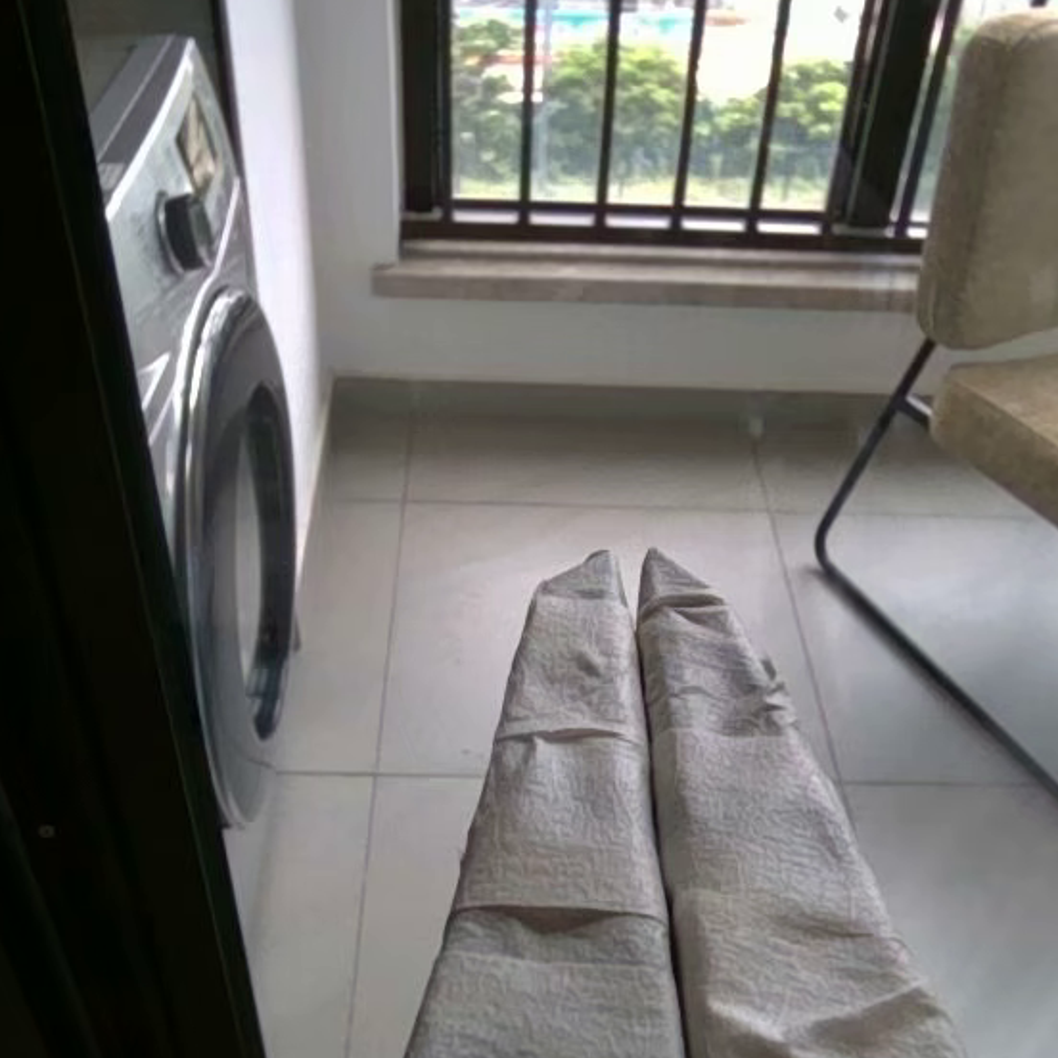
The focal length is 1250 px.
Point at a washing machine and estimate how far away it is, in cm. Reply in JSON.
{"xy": [167, 171], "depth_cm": 93.4}
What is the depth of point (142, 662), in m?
0.504
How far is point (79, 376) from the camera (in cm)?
41.6
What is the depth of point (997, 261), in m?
1.519
